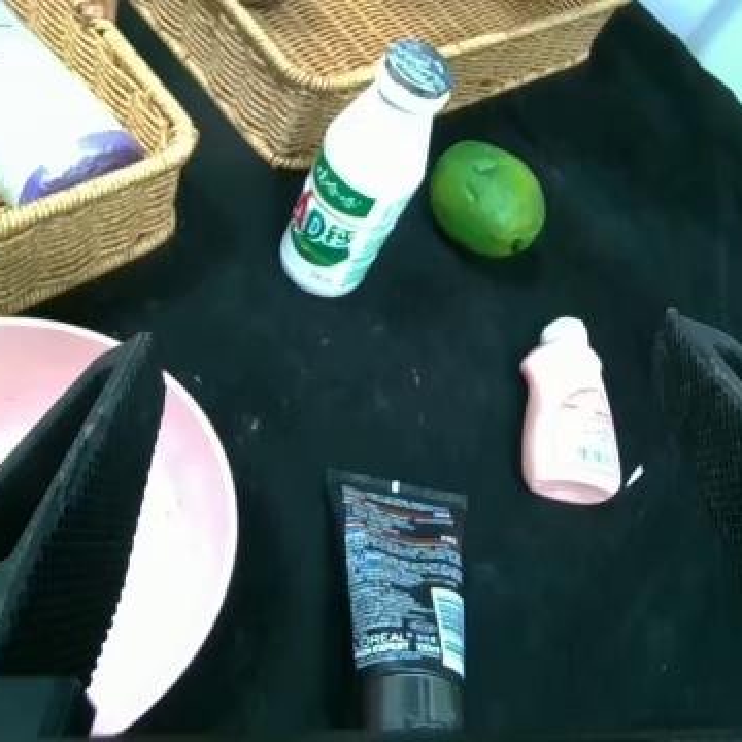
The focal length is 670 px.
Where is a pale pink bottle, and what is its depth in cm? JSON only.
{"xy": [569, 452], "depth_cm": 35.4}
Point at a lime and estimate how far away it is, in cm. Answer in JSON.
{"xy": [487, 198], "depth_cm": 40.2}
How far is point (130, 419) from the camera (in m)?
0.102
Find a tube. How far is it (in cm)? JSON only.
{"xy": [400, 518], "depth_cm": 31.9}
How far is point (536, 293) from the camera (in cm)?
44.2
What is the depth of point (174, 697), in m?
0.259
